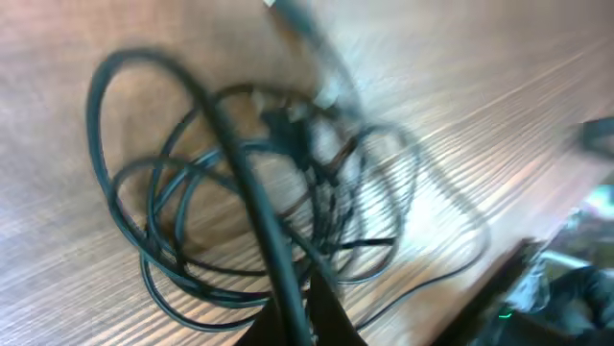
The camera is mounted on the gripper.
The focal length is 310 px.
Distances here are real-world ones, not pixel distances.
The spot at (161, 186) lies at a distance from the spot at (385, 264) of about 7.5 inches.
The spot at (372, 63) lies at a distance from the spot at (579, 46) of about 15.8 inches.
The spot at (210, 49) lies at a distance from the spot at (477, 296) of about 15.6 inches.
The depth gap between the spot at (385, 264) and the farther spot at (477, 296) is 4.4 inches.
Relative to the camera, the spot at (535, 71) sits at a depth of 14.1 inches.
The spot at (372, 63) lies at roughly 8.4 inches from the camera.
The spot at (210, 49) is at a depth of 6.0 inches.
